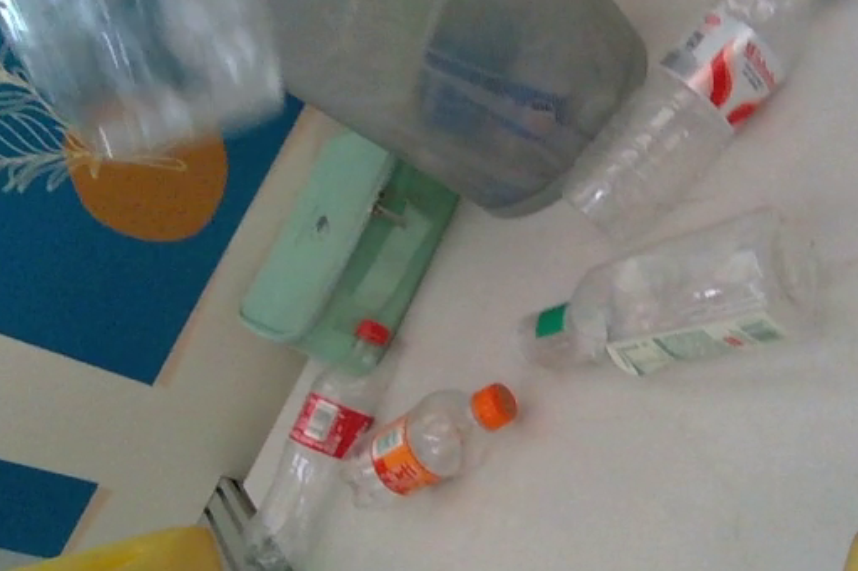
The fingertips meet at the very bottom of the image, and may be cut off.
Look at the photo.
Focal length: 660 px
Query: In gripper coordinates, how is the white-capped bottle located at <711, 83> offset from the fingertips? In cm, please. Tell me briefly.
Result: Should be 11.4 centimetres right, 2.3 centimetres up and 37.2 centimetres forward.
